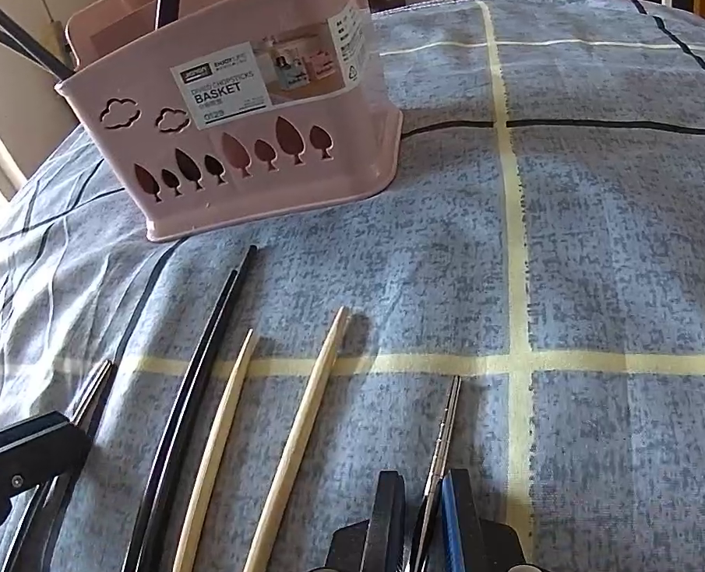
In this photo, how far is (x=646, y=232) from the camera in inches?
6.10

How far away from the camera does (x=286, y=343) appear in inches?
6.71

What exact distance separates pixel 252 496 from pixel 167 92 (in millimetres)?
172

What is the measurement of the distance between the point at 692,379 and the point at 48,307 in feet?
1.042

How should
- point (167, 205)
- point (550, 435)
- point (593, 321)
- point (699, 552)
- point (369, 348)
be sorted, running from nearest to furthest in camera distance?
1. point (699, 552)
2. point (550, 435)
3. point (593, 321)
4. point (369, 348)
5. point (167, 205)

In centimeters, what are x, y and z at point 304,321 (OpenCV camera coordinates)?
(-1.7, 1.3, 17.5)

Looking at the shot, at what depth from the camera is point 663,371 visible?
11.9cm

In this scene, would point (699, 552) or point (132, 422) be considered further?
point (132, 422)

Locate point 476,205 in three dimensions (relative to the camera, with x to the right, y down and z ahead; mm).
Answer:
(49, -34, 190)

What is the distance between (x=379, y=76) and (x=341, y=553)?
0.235 meters

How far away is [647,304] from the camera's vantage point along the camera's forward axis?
0.136 metres

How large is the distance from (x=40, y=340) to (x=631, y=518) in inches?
11.33

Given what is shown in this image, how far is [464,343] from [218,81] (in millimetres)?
150

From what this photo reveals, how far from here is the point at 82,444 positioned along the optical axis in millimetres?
165

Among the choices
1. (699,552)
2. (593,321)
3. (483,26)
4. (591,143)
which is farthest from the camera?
(483,26)

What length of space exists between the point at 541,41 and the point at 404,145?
0.187 metres

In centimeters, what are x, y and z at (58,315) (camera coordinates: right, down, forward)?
(-17.1, 0.9, 24.0)

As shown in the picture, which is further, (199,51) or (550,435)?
(199,51)

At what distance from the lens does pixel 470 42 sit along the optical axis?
13.59 inches

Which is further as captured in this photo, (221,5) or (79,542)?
(221,5)

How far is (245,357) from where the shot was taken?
0.170 m

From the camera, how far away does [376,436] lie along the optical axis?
13.4 cm

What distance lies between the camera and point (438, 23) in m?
0.397
